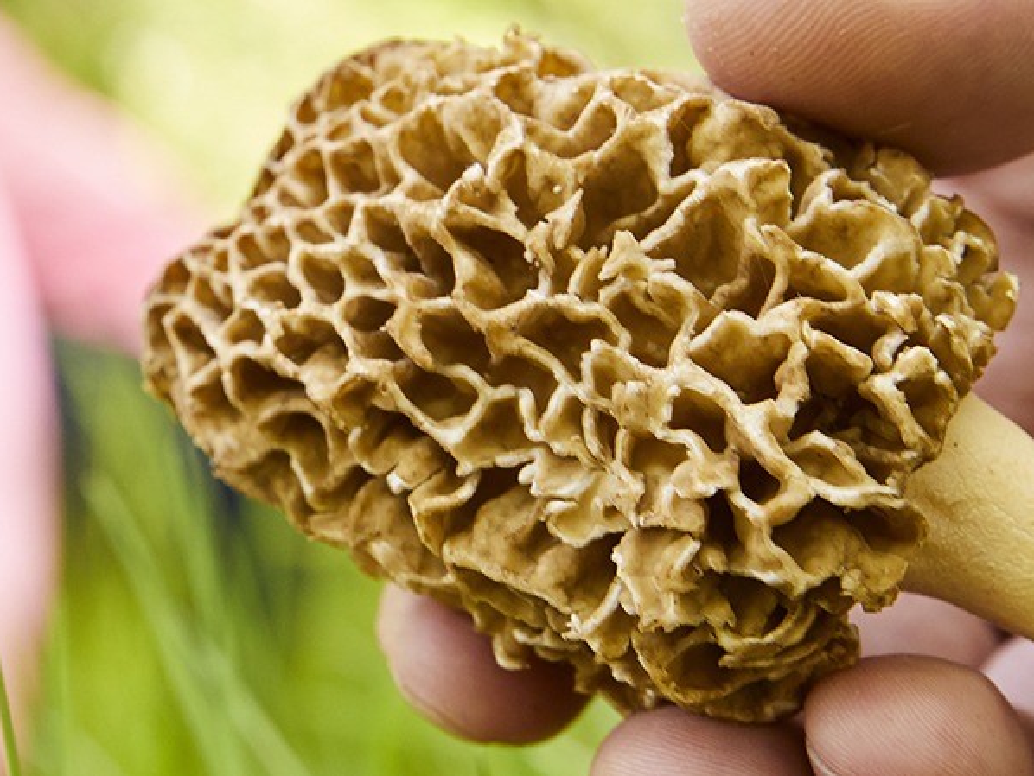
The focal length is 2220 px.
Let me know the depth of the mushroom cap seen at (590, 360). (Unit: metres) No need to be exact. Answer: 0.16 metres
I'm wondering how far the mushroom cap seen at (590, 360) is from point (830, 479). (Unit: metres) No need to be exact. Answer: 0.02 metres
How much is the distance from point (443, 332) to point (825, 4)? (Unit: metres) No need to be exact. Answer: 0.04 metres
Distance of point (825, 4) from the lens? (Unit: metres) No need to be exact. Answer: 0.16 metres
